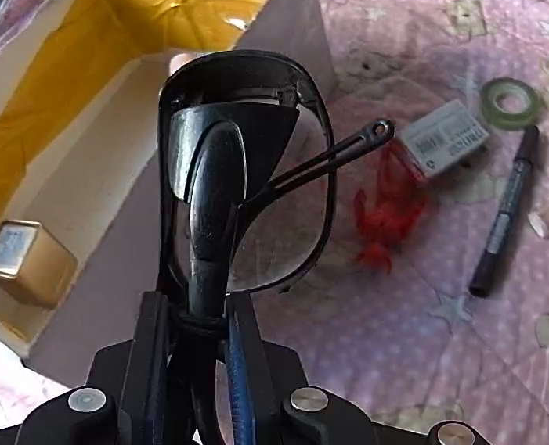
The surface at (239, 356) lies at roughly 9.7 cm from the camera.
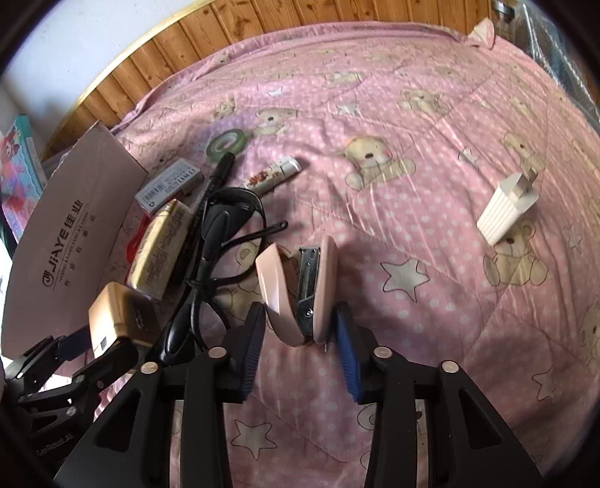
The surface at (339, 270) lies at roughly 13.5 cm from the camera.
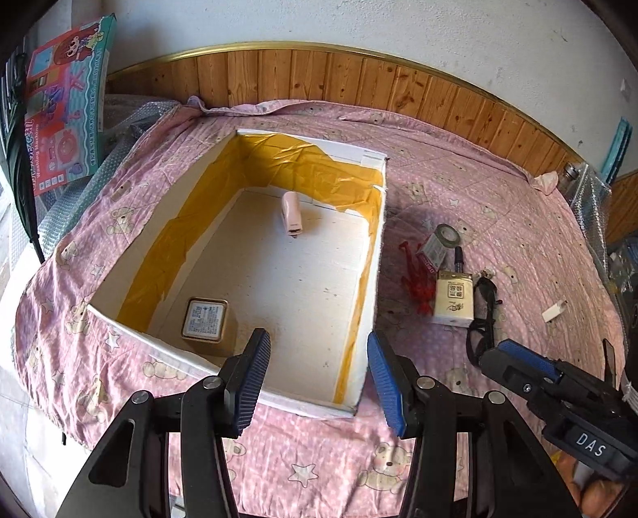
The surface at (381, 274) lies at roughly 33.6 cm from the camera.
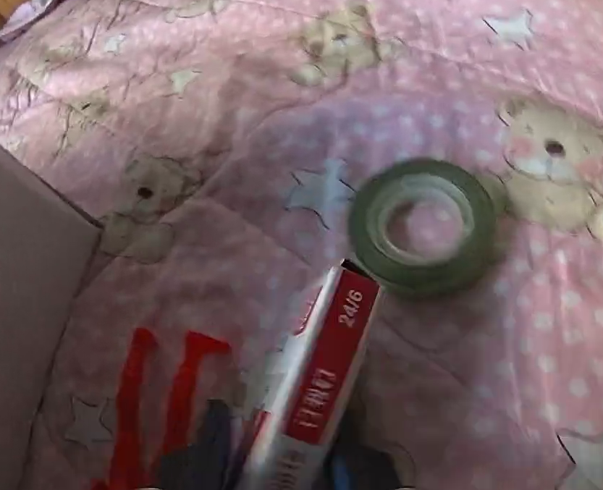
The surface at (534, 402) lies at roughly 10.6 cm from the camera.
